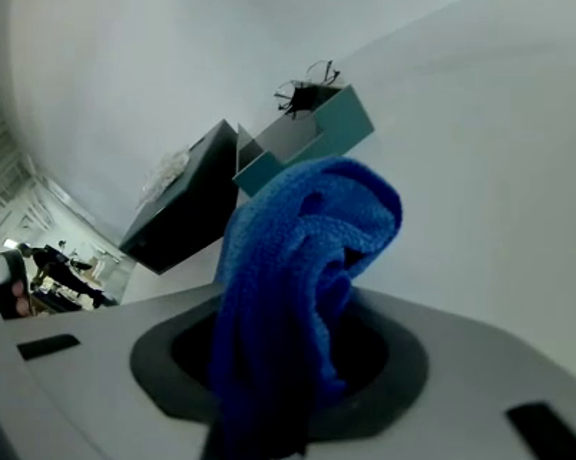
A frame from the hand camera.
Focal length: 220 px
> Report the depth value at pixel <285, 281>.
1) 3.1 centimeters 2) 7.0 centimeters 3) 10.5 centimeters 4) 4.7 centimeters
2
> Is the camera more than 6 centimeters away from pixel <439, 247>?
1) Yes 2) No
1
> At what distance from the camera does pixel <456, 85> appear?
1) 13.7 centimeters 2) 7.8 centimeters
1
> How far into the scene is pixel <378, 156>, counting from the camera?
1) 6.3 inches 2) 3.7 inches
1
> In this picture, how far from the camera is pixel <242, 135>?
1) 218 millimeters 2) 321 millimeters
2
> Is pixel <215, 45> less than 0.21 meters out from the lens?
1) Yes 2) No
2
